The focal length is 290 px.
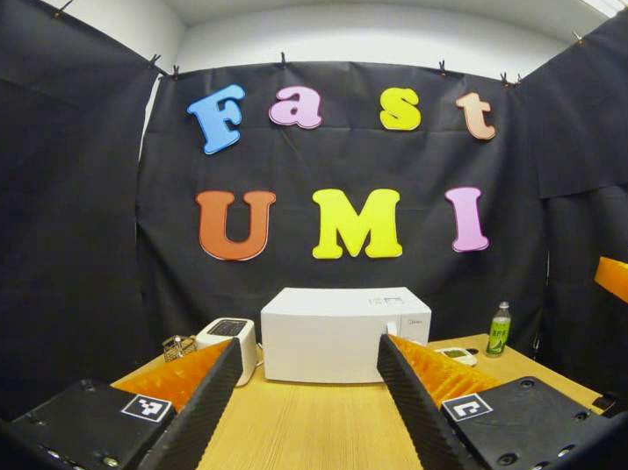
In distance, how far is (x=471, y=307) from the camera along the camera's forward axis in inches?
38.45

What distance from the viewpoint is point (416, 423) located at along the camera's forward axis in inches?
3.00

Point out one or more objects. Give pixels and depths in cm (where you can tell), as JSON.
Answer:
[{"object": "pale wooden table", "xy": [301, 435]}, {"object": "green label", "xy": [499, 331], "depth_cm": 63.0}, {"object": "white box-shaped microwave oven", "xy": [335, 336], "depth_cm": 59.9}, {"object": "little wire holder", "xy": [178, 347]}, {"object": "small white toaster", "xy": [227, 331], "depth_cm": 66.4}]

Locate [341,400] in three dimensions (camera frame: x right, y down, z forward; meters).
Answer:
(0.062, 0.436, 0.544)

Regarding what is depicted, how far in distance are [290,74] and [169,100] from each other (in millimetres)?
572

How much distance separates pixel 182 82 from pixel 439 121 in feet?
3.996

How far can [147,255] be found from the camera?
967 millimetres

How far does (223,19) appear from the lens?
121.0cm

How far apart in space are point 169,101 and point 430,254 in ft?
4.454

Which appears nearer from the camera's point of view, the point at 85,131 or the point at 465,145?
the point at 85,131

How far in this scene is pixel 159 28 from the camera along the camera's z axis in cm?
100.0

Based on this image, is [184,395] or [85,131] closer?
[184,395]

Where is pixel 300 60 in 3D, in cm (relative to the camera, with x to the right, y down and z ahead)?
(-6.3, -93.6, 109.3)

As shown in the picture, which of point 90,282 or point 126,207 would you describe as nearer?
point 90,282

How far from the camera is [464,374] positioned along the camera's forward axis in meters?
0.091

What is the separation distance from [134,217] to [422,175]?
116.0 centimetres

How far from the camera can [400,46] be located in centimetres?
113.6

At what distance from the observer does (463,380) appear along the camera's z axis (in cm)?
8.7
